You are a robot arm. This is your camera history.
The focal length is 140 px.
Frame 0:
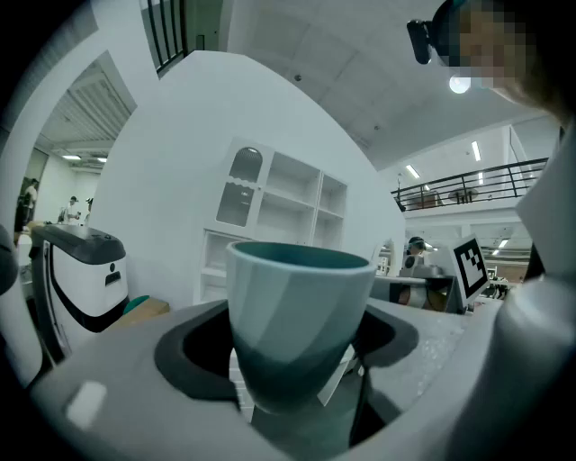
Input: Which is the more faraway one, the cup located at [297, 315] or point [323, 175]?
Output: Point [323, 175].
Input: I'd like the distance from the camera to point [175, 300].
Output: 79.2 cm.
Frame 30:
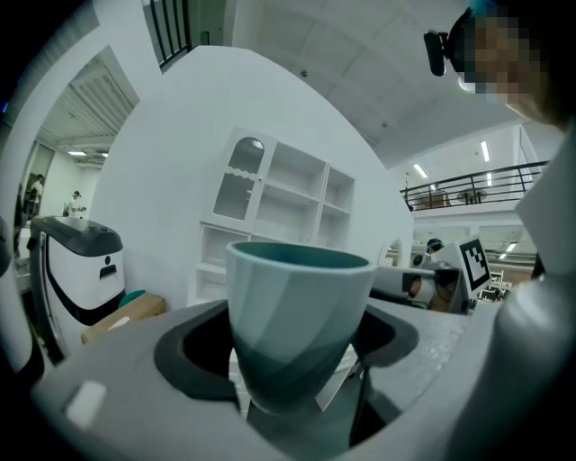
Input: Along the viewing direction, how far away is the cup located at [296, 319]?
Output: 5.0 cm.
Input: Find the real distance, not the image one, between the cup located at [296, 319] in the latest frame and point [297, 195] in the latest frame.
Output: 85.9 cm.
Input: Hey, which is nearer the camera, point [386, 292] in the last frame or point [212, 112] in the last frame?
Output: Point [386, 292] in the last frame.
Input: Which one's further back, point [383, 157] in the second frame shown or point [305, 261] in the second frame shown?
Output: Point [383, 157] in the second frame shown.
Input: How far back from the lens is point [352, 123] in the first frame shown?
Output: 344.2 cm.
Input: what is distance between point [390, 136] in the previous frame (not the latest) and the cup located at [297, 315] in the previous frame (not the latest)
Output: 575.9 cm.
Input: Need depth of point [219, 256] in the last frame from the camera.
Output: 89.4 cm.
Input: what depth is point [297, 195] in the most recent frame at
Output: 86.5 cm.
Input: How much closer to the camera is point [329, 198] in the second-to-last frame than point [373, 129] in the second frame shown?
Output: 215.0 cm.
